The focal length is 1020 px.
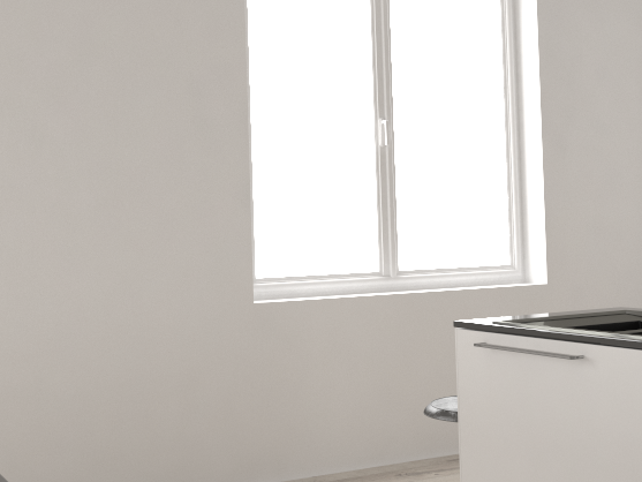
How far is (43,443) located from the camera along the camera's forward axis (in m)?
4.23

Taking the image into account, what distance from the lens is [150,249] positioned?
446 centimetres

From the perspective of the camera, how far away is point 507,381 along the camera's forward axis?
2.65 m

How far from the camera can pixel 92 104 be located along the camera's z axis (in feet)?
14.2

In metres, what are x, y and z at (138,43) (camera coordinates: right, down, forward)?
(-0.80, -0.87, 4.44)

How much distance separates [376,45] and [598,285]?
184 cm

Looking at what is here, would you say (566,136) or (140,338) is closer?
(140,338)

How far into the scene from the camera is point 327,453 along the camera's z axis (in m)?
4.88

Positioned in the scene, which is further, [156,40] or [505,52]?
[505,52]

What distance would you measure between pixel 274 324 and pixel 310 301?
21 cm

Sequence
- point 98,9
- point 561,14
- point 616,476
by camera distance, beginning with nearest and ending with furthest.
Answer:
1. point 616,476
2. point 98,9
3. point 561,14

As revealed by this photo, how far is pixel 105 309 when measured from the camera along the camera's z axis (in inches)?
172

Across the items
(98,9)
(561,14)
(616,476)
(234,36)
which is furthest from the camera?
(561,14)

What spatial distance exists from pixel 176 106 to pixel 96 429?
145cm

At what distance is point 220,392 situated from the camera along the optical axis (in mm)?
4616

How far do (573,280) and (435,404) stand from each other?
254 centimetres

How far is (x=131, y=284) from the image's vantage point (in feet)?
14.5

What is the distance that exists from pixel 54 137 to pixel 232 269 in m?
0.99

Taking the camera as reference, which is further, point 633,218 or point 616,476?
point 633,218

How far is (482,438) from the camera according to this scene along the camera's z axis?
275 centimetres

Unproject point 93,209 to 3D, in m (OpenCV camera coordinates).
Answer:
(-0.97, -0.14, 4.34)

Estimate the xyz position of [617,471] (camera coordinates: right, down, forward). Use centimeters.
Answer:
(66, 51, 232)

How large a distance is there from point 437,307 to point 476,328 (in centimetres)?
245
